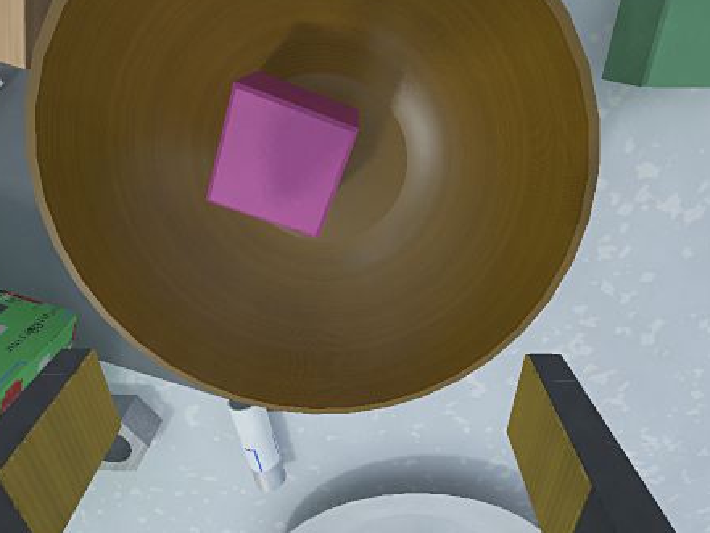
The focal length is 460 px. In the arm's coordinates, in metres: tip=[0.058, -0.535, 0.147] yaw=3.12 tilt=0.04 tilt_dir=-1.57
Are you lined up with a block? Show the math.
Block: at (282, 152)
Spot straight below the gripper: (333, 212)
Error right in the image ≈ -0.014 m
Error up in the image ≈ 0.037 m
Image right, in the arm's axes = (cos(yaw), sin(yaw)) = (cos(3.12), sin(3.12)) = (-1.000, 0.022)
Image up, in the arm's axes = (-sin(yaw), cos(yaw)) = (-0.022, -1.000)
Move = error right × image right + error up × image up = -0.014 × (-1.000, 0.022) + 0.037 × (-0.022, -1.000) = (0.013, -0.037) m
Target = tip + move = (0.058, -0.535) + (0.013, -0.037) = (0.071, -0.572) m
Distance to move = √(0.013² + (-0.037)²) = 0.039 m
Lined up (within 0.02 m)? 0.039 ≥ 0.02, so no
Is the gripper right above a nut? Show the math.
Nut: at (134, 430)
Spot straight below the gripper: (333, 212)
Error right in the image ≈ -0.109 m
Error up in the image ≈ -0.120 m
Image right, in the arm's axes = (cos(yaw), sin(yaw)) = (cos(3.12), sin(3.12)) = (-1.000, 0.022)
Image up, in the arm's axes = (-sin(yaw), cos(yaw)) = (-0.022, -1.000)
Move = error right × image right + error up × image up = -0.109 × (-1.000, 0.022) + (-0.120) × (-0.022, -1.000) = (0.112, 0.118) m
Target = tip + move = (0.058, -0.535) + (0.112, 0.118) = (0.170, -0.417) m
Distance to move = √(0.112² + 0.118²) = 0.163 m
Lined up (within 0.02 m)? 0.163 ≥ 0.02, so no
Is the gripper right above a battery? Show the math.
Battery: at (258, 445)
Spot straight below the gripper: (333, 212)
Error right in the image ≈ -0.043 m
Error up in the image ≈ -0.131 m
Image right, in the arm's axes = (cos(yaw), sin(yaw)) = (cos(3.12), sin(3.12)) = (-1.000, 0.022)
Image up, in the arm's axes = (-sin(yaw), cos(yaw)) = (-0.022, -1.000)
Move = error right × image right + error up × image up = -0.043 × (-1.000, 0.022) + (-0.131) × (-0.022, -1.000) = (0.046, 0.130) m
Target = tip + move = (0.058, -0.535) + (0.046, 0.130) = (0.104, -0.405) m
Distance to move = √(0.046² + 0.130²) = 0.138 m
Lined up (within 0.02 m)? 0.138 ≥ 0.02, so no
